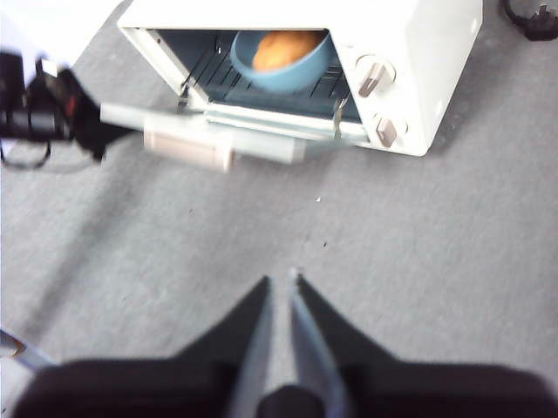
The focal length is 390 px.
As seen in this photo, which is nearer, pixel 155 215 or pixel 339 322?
pixel 339 322

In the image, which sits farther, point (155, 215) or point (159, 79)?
point (159, 79)

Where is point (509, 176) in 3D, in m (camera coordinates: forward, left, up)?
(0.414, -0.234, 0.033)

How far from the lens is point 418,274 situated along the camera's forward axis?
15.84 inches

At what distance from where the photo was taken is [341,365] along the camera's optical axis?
0.073m

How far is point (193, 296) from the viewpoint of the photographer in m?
0.494

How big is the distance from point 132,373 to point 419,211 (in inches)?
16.35

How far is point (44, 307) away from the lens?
1.922 feet

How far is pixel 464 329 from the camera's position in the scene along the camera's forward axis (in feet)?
1.192

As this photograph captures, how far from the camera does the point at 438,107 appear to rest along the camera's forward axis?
418mm

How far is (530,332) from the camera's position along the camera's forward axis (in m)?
0.343

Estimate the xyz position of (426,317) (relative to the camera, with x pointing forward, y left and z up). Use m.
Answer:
(0.381, -0.136, -0.106)

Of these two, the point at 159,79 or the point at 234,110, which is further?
the point at 159,79

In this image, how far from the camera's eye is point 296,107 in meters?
0.476

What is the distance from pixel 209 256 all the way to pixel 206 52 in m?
0.270

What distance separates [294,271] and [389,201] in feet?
0.448

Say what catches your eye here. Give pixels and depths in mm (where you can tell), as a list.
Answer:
- wire rack (217, 75)
- blue bowl (281, 60): 411 mm

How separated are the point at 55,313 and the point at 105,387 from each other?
0.618 m
